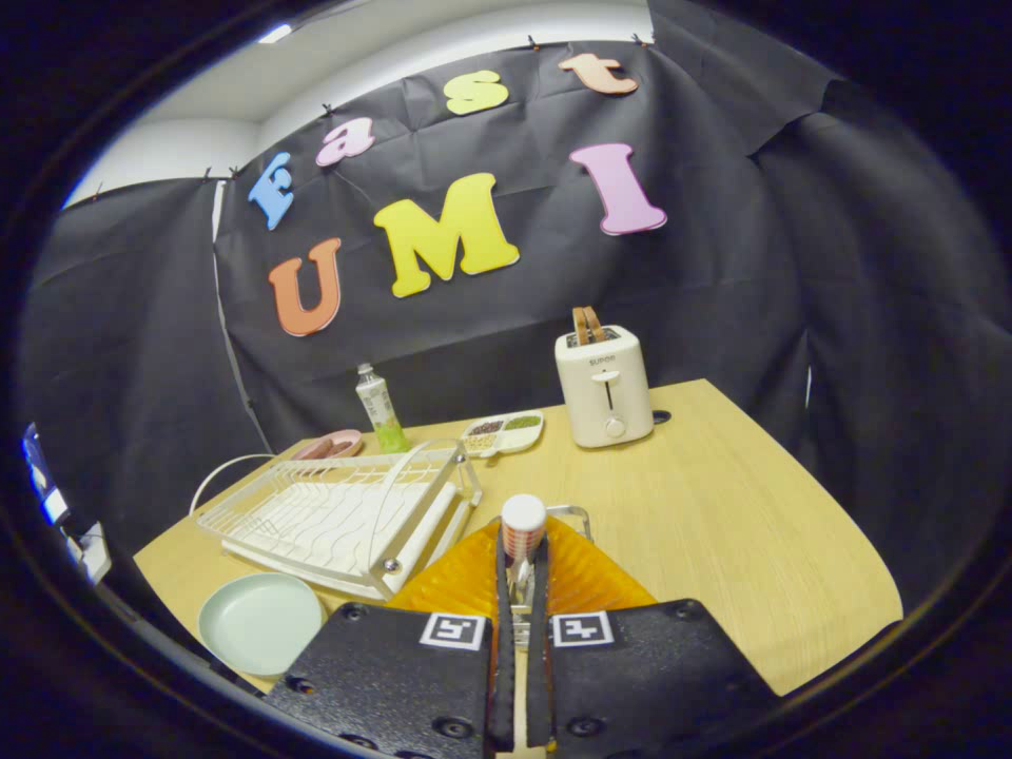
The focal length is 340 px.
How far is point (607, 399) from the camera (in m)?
0.45
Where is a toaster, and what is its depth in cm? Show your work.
Position in the image: (601, 367)
Edges: (563, 394), (645, 378)
Size in pixels = sqrt((645 - 563)^2 + (394 - 378)^2) = 84 px
True size: about 11.7 cm
Depth = focal length * true size / size in pixels = 340 * 11.7 / 84 = 47.4 cm
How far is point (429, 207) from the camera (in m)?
0.67
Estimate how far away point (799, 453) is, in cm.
70.5
